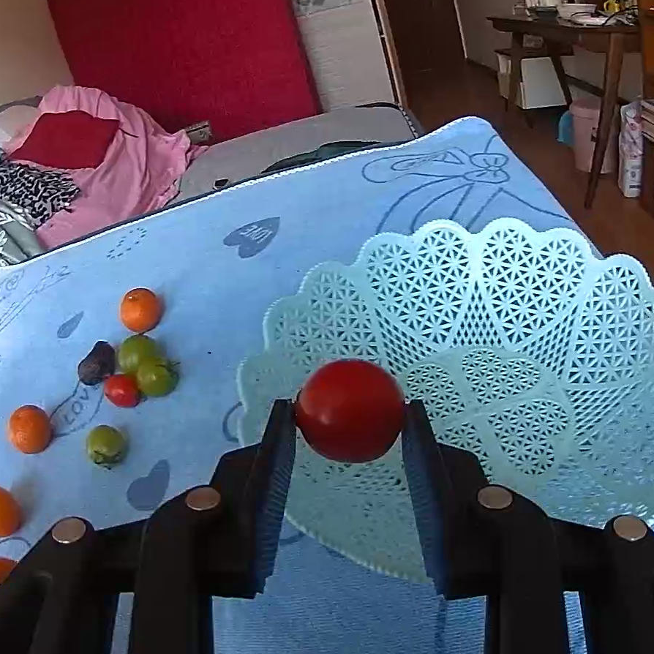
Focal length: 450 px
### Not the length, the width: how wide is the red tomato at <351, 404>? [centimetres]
2.9 cm.

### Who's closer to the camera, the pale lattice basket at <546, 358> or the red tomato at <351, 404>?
The red tomato.

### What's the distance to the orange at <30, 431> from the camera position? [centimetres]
27.5 cm.

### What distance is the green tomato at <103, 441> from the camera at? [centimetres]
25.6 cm.

